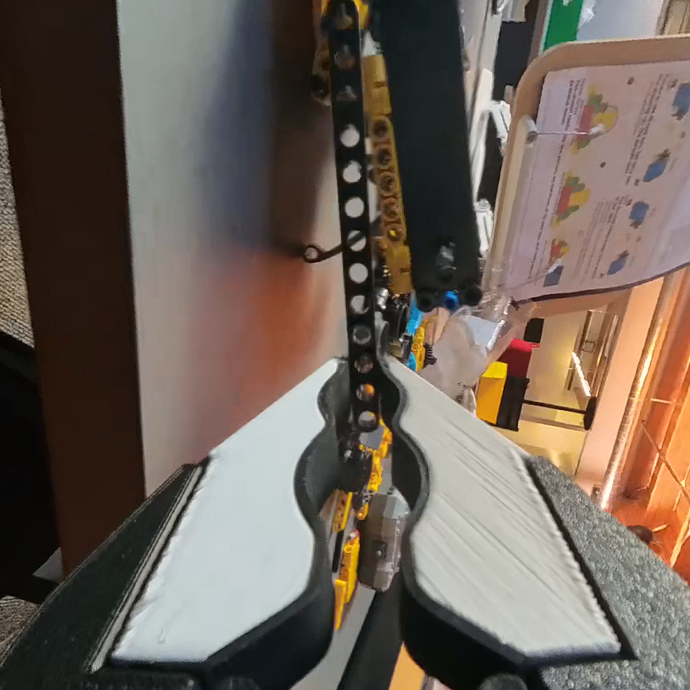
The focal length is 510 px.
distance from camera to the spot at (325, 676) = 40.8 centimetres
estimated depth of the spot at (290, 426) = 10.5 centimetres
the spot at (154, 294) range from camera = 13.5 centimetres
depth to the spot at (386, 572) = 43.2 centimetres
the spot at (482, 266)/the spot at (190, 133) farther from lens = the spot at (482, 266)
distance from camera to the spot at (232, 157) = 16.2 centimetres
